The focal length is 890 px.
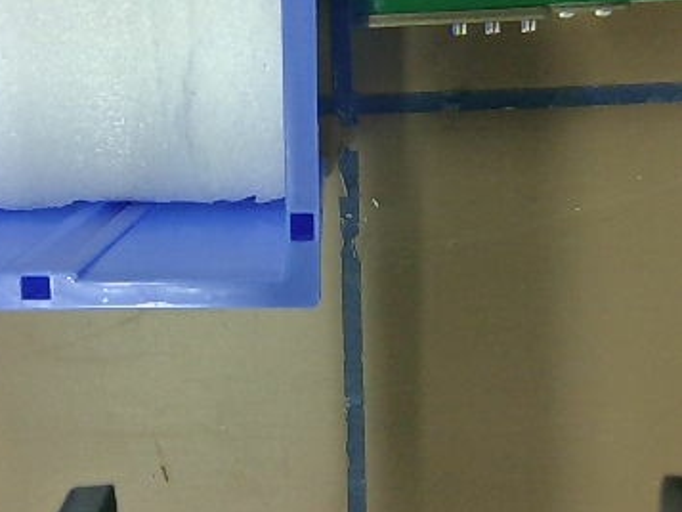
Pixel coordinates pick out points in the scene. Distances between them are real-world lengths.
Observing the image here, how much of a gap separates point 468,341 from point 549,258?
0.06 metres

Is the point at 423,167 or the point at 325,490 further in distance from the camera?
the point at 325,490

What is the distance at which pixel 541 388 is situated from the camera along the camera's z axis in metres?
0.47

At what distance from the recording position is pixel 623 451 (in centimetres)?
48.1

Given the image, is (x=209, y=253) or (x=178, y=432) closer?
(x=209, y=253)

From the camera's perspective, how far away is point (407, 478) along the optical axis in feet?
1.58

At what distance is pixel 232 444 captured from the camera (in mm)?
478

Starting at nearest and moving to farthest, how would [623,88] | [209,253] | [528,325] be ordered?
[209,253] < [623,88] < [528,325]

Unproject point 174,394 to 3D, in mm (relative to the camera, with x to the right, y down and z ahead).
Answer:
(-88, 73, 471)

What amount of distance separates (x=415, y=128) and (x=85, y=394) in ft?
0.73

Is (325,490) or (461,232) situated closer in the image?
(461,232)

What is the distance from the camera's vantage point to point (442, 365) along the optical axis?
18.42 inches

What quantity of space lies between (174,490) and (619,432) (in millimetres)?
237

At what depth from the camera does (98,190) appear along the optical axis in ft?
1.34

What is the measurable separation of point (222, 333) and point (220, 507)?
0.10m

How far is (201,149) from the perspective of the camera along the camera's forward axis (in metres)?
0.41

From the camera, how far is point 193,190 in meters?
0.41

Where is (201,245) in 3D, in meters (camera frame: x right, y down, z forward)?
(-0.056, -0.004, 0.356)

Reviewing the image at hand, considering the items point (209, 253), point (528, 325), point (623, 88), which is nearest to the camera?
point (209, 253)

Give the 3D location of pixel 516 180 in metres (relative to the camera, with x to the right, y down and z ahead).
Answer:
(0.088, -0.038, 0.445)

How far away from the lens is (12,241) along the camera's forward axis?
1.182ft

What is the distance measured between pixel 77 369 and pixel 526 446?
0.24 meters

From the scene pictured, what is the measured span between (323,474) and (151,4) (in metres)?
0.26
